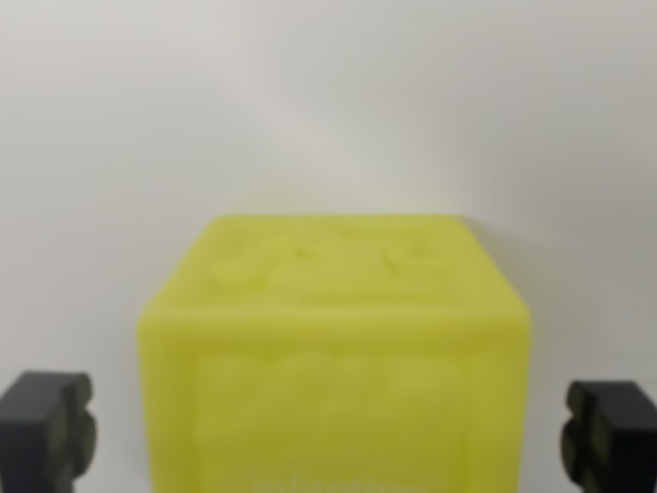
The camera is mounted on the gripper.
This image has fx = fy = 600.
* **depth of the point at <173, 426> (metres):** 0.088
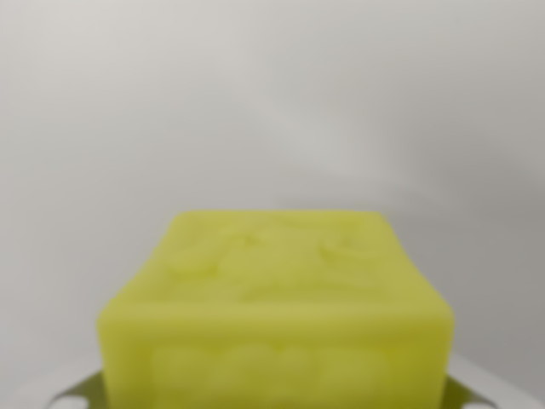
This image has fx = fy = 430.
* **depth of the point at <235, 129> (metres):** 0.160
